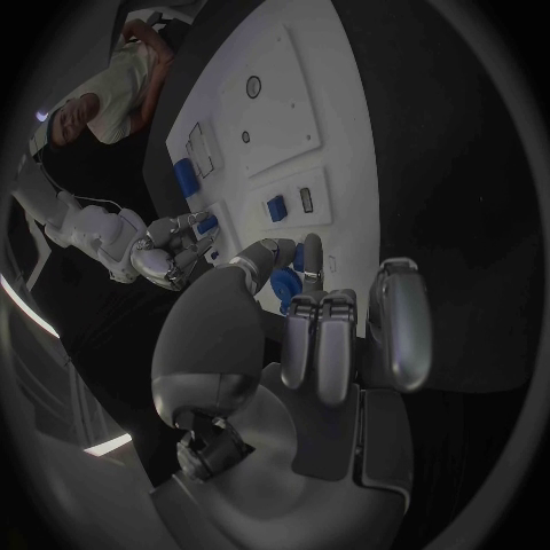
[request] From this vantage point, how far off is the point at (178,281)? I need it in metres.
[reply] 0.206 metres.
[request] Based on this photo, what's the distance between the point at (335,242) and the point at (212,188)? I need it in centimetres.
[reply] 21.8 centimetres.
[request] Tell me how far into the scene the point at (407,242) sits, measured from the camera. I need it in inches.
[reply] 5.0 inches.
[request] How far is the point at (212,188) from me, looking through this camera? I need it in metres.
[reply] 0.248 metres.
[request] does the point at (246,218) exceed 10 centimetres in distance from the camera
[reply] Yes.
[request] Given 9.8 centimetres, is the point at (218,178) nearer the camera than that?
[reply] No.
